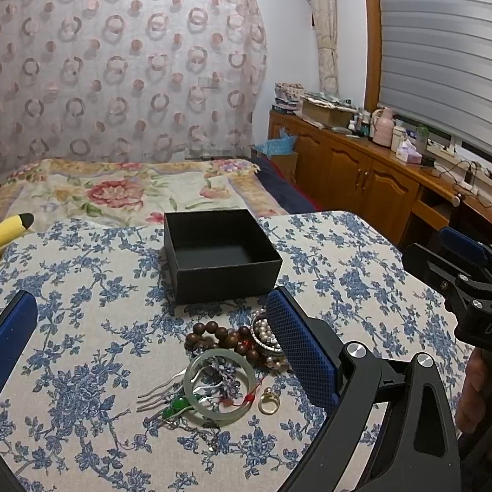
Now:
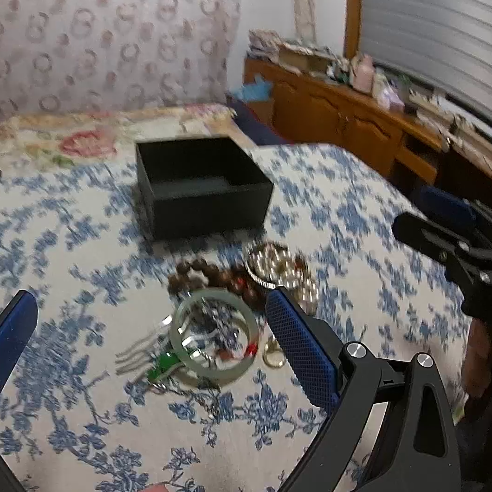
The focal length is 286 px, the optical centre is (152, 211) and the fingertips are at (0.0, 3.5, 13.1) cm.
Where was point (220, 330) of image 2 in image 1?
[225, 382]
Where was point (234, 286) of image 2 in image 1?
[240, 346]
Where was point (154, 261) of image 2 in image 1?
[175, 322]
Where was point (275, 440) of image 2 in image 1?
[261, 471]
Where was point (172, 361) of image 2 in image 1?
[184, 404]
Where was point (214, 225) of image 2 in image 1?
[228, 292]
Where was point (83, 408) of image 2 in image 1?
[107, 436]
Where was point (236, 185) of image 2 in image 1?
[250, 260]
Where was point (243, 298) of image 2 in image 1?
[246, 357]
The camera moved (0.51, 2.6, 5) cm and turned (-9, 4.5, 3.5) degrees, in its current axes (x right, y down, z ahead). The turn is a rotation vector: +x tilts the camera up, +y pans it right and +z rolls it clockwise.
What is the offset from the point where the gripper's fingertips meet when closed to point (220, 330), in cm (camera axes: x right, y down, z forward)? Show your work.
Match in image 1: (225, 382)
Lens distortion: too large to triangulate
Depth ~ 20.5 cm
Right of the camera ~ 5.3 cm
Down from the camera ~ 9.3 cm
From the fingertips = (right, down, depth) - fingertips = (5.3, 9.3, 20.5) - (0.0, 3.5, 13.1) = (5.3, 5.8, 7.4) cm
Would closing now pinch that exact spot? no
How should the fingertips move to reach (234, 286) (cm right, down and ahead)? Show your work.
Match in image 1: (240, 346)
Lens distortion: too large to triangulate
Depth ~ 22.6 cm
Right of the camera ~ 6.8 cm
Down from the camera ~ 6.2 cm
From the fingertips = (right, down, depth) - fingertips = (6.8, 6.2, 22.6) - (0.0, 3.5, 13.1) = (6.8, 2.7, 9.5) cm
Would closing now pinch that exact spot? no
